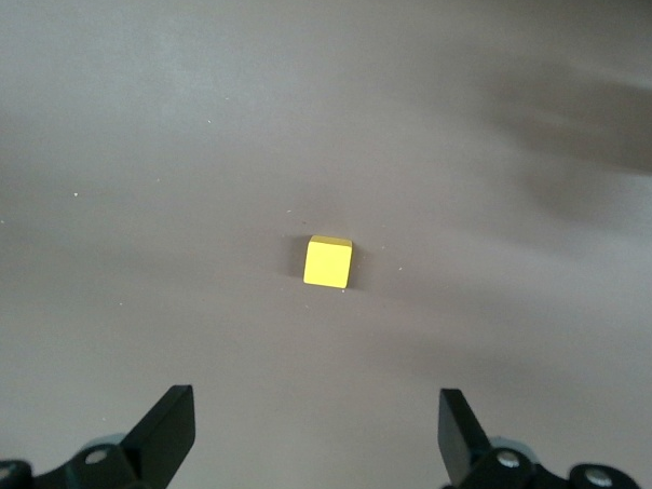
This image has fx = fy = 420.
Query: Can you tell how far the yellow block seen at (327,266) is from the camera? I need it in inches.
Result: Roughly 19.2 in.
